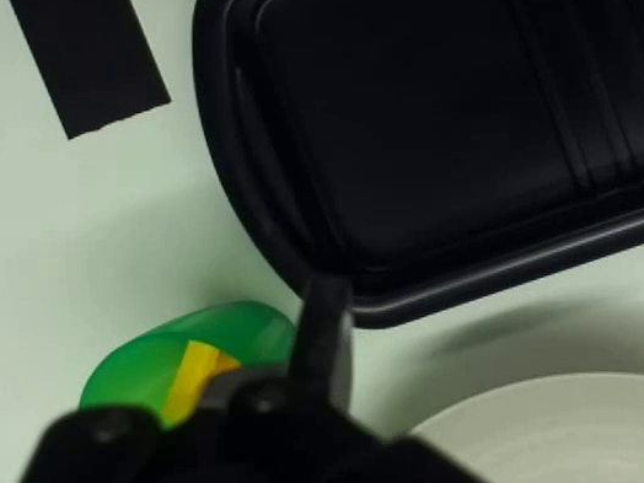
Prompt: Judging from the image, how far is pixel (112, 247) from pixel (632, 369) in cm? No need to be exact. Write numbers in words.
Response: twenty-two centimetres

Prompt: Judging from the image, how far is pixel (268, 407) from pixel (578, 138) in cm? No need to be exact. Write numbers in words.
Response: twenty-five centimetres

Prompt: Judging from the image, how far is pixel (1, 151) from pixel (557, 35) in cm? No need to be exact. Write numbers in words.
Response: twenty-four centimetres

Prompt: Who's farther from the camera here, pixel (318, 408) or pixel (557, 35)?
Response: pixel (557, 35)

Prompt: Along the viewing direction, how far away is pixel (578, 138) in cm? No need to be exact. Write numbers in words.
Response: thirty-four centimetres

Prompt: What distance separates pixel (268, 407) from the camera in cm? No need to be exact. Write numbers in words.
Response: twelve centimetres

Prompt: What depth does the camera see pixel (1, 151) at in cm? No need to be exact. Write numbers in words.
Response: forty centimetres

